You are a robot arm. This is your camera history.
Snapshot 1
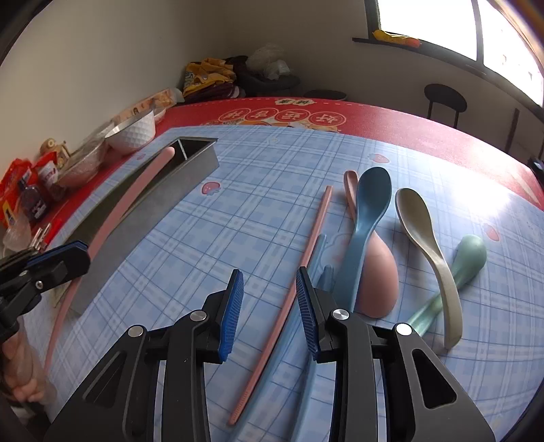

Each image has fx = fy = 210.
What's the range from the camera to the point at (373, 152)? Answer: About 25.4 centimetres
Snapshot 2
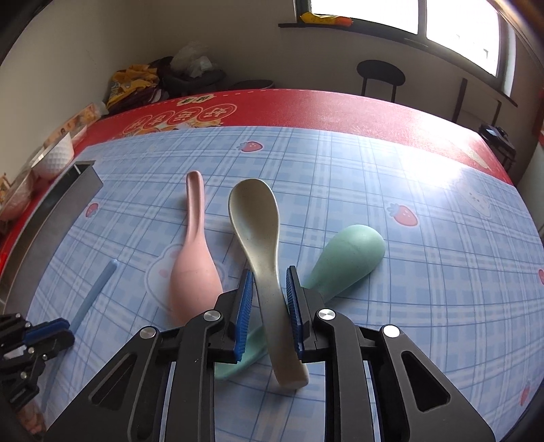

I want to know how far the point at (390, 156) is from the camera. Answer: About 21.0 centimetres
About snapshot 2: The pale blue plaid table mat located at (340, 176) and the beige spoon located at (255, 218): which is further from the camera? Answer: The pale blue plaid table mat
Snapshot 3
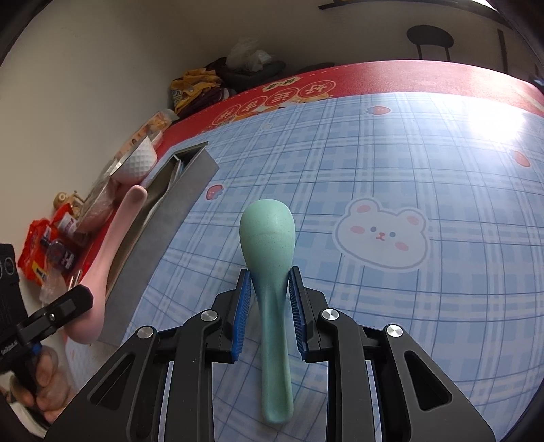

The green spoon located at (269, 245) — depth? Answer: About 12.3 centimetres
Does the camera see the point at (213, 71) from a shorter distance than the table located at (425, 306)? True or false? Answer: False
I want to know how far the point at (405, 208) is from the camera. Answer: About 12.3 centimetres
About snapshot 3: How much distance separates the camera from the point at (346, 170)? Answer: About 16.7 centimetres
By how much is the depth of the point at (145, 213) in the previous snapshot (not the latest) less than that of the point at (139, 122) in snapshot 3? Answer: 55.9 centimetres
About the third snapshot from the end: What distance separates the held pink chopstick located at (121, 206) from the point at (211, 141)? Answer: About 17.7 centimetres
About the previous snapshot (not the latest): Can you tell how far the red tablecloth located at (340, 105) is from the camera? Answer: About 31.2 centimetres
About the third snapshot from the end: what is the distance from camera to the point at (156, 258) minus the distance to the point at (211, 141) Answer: About -6.3 centimetres
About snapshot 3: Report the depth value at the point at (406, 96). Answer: About 19.2 centimetres
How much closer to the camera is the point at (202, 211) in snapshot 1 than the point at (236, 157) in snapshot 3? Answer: 4.6 centimetres
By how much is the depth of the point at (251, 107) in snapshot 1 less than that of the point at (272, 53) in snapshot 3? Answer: 43.1 centimetres
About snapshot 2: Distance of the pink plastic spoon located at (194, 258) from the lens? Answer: About 12.7 centimetres
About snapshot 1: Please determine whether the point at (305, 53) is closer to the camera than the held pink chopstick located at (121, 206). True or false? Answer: False
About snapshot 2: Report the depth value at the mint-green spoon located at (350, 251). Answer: About 12.3 centimetres
